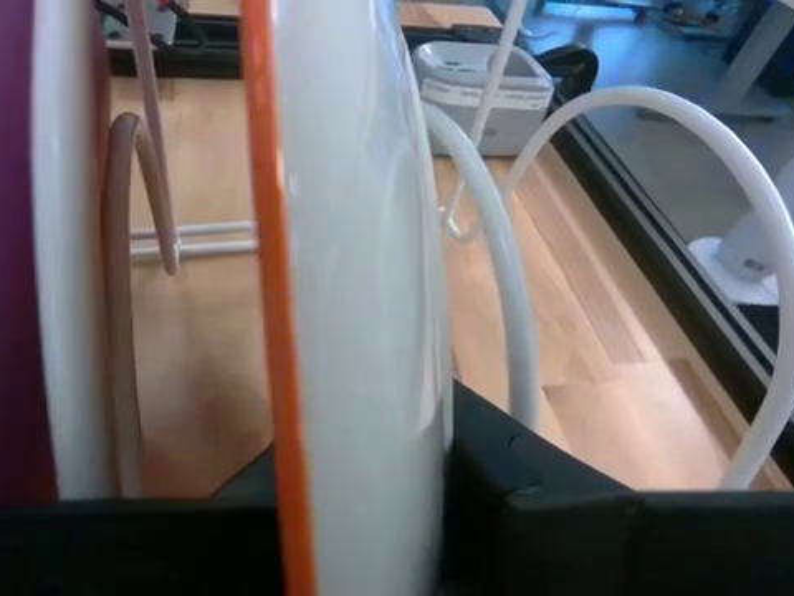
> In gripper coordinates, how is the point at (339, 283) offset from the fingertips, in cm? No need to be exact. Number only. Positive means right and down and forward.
[-1, -4, -5]
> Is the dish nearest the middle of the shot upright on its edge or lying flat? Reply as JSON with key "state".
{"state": "upright"}
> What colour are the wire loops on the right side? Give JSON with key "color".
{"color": "white"}
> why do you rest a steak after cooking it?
Resting lets the juices settle back into the meat so fewer run out when you cut it.
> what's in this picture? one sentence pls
A close-up of plate-like dishes standing on edge in a white wire rack on a wooden surface, with dark gripper parts along the bottom and a grey container behind.
